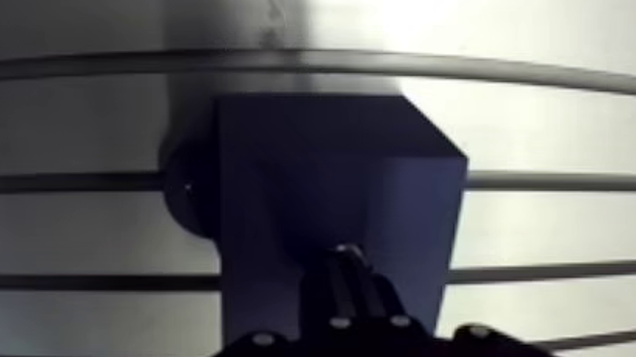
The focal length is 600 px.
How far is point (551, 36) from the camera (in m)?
0.217
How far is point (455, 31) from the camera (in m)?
0.217
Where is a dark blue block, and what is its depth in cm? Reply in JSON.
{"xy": [340, 168], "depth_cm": 16.9}
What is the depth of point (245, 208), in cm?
17.3
